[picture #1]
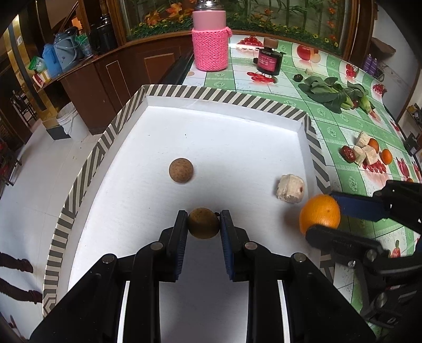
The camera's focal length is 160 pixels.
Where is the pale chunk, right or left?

right

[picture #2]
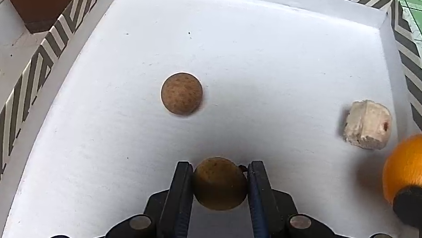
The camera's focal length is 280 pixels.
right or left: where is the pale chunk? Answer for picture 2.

right

